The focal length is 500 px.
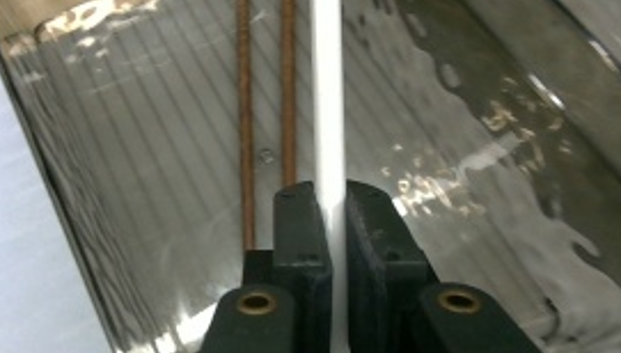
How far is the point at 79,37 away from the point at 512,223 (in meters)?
0.23

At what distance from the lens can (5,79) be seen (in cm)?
15.4

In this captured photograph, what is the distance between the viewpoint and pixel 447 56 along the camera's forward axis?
0.20 meters

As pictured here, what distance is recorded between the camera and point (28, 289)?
0.663 ft

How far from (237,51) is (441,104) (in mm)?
104

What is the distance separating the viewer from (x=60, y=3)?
25.3cm

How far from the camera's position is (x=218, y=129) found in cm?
23.5

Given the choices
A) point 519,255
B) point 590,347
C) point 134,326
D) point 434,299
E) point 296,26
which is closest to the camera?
point 434,299

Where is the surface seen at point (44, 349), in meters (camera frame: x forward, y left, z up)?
(0.193, 0.107, -0.070)

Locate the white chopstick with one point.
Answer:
[324, 51]

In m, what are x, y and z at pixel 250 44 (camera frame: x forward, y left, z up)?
(0.255, 0.031, 0.067)

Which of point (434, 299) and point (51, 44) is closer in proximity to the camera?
point (434, 299)

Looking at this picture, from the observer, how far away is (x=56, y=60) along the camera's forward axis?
0.25m

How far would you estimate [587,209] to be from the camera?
17.1 centimetres

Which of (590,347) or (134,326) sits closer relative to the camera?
(134,326)

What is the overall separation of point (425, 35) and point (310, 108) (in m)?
0.06

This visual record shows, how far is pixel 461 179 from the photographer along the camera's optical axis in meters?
0.23
